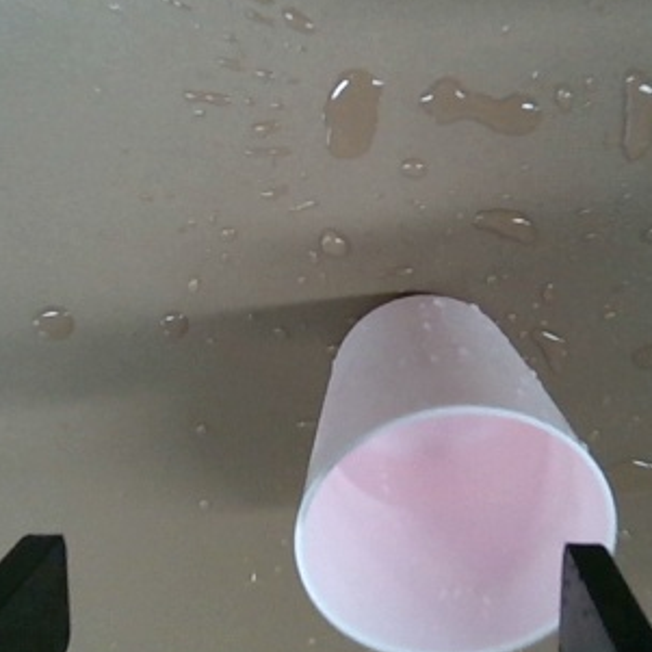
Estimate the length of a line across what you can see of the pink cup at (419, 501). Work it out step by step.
True size ≈ 7.5 cm
Endpoints: (304, 580), (556, 407)
Size in pixels = √((556 − 304)² + (580 − 407)²) = 306 px
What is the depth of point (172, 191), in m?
0.25
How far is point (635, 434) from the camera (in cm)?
29.2
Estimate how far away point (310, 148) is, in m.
0.25
